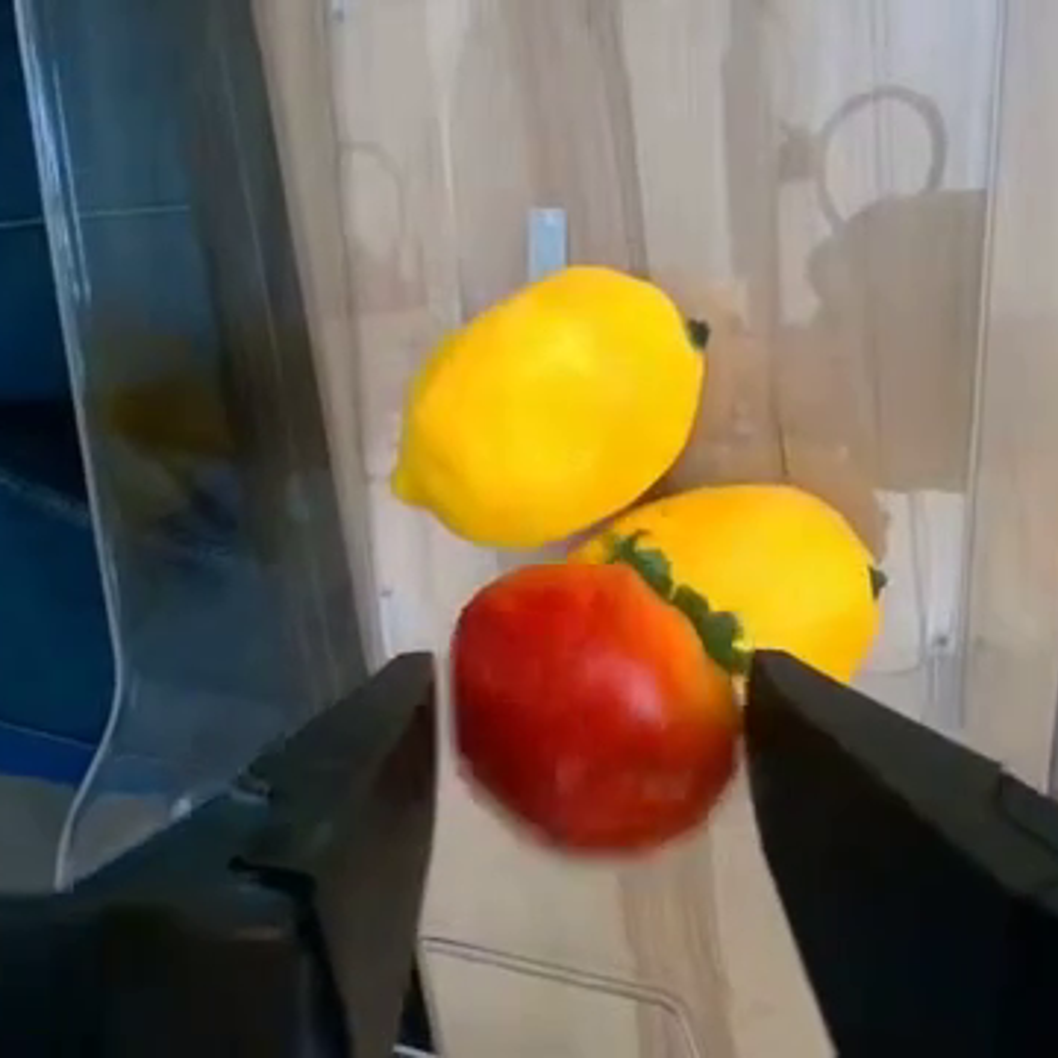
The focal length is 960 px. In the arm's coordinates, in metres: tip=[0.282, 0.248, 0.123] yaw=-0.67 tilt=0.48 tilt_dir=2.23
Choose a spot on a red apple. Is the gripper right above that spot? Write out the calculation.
Red apple: pixel (595, 706)
Spot straight below the gripper: (611, 694)
Error right in the image ≈ 0.005 m
Error up in the image ≈ 0.007 m
Image right, in the arm's axes = (cos(yaw), sin(yaw)) = (cos(-0.67), sin(-0.67)) = (0.784, -0.621)
Image up, in the arm's axes = (-sin(yaw), cos(yaw)) = (0.621, 0.784)
Move = error right × image right + error up × image up = 0.005 × (0.784, -0.621) + 0.007 × (0.621, 0.784) = (0.008, 0.002) m
Target = tip + move = (0.282, 0.248) + (0.008, 0.002) = (0.290, 0.250) m
Distance to move = √(0.008² + 0.002²) = 0.008 m
Lined up (within 0.02 m)? 0.008 < 0.02, so yes
